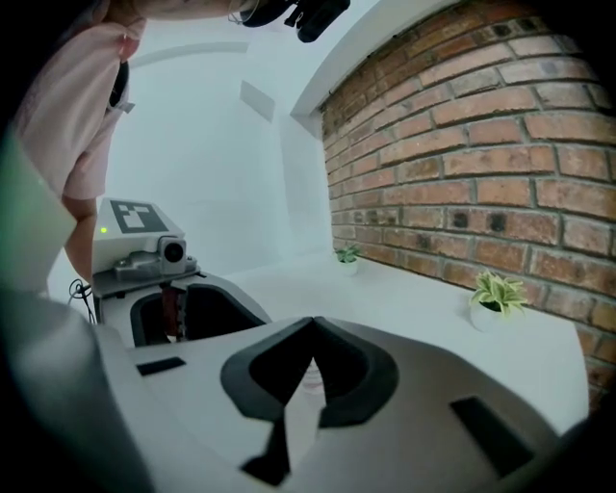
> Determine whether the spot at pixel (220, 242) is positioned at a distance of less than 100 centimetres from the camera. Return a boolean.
True
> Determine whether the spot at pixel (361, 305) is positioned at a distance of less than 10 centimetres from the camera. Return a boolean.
False
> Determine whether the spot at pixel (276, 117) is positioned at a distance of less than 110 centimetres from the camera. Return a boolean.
True
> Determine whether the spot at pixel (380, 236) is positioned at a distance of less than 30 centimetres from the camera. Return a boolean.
False
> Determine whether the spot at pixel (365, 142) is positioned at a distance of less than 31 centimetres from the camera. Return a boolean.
False
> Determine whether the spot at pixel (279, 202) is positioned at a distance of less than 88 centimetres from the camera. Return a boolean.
True
